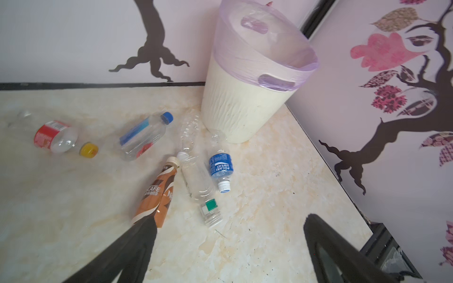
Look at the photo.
Pick the one farther from the gripper's fingertips: the crumpled bottle @ <190, 132> or the brown-labelled bottle @ <157, 193>?
Answer: The crumpled bottle.
Out of the blue-labelled bottle @ <220, 167> and the red-labelled bottle @ <52, 137>, which is closer to where the gripper's fingertips are?
Answer: The blue-labelled bottle.
The bin @ <240, 107> doesn't move. Which direction in the frame, up or down, does the blue-labelled bottle @ <220, 167> have to travel to reach it?
Answer: Up.
For the brown-labelled bottle @ <157, 193>, the stationary target, which direction must the bin @ <240, 107> be moved horizontally in the image?
Answer: Left.
Horizontally, is the blue-capped bottle @ <143, 137> on the left of the gripper? (yes/no)
Answer: Yes.
